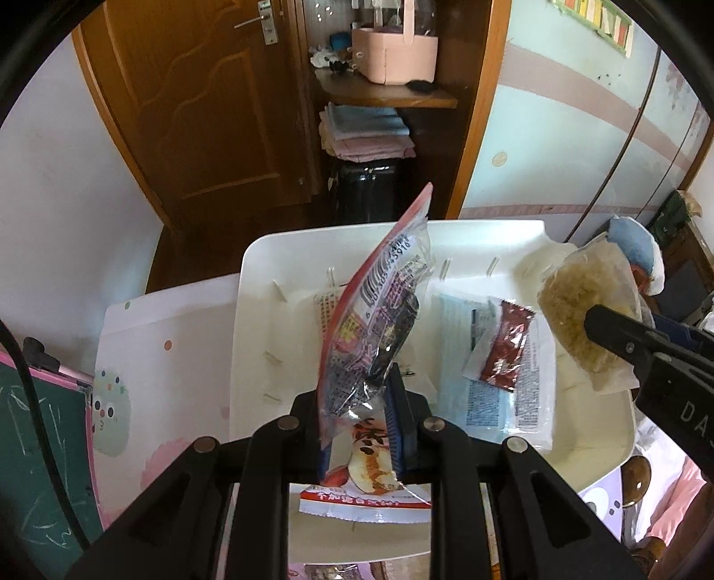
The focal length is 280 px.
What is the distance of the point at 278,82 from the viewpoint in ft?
2.43

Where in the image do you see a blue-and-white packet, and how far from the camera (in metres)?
(491, 402), 0.200 metres

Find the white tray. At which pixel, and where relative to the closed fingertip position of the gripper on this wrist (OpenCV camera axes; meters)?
[268, 277], offset (-0.078, -0.058, 0.110)

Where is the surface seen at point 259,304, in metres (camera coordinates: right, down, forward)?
(-0.081, 0.001, 0.223)

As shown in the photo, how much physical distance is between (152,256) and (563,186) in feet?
5.93

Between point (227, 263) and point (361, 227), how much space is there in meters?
1.09

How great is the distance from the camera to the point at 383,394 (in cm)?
9.3

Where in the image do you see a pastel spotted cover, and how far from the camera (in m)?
[156, 339], 0.267 m

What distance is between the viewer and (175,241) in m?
1.21

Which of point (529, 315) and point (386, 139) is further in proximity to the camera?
point (386, 139)

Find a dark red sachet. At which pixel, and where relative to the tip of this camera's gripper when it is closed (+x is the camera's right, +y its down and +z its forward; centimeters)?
(504,353), offset (12.9, 0.9, 7.9)

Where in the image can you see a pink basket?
(393, 54)

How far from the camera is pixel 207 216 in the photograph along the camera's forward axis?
1231 millimetres

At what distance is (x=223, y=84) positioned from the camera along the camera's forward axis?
687mm

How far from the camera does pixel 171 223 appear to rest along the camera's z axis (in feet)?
3.96

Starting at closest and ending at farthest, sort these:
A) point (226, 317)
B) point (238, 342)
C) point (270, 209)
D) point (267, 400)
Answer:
1. point (238, 342)
2. point (267, 400)
3. point (226, 317)
4. point (270, 209)

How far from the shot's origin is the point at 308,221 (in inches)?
48.49

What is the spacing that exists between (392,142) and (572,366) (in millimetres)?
819

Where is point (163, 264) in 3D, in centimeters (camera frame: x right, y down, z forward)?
(-95.8, -19.1, 112.7)

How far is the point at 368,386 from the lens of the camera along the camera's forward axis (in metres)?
0.09

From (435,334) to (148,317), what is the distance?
343 millimetres

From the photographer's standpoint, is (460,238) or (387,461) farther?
(460,238)

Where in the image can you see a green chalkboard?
(68, 431)
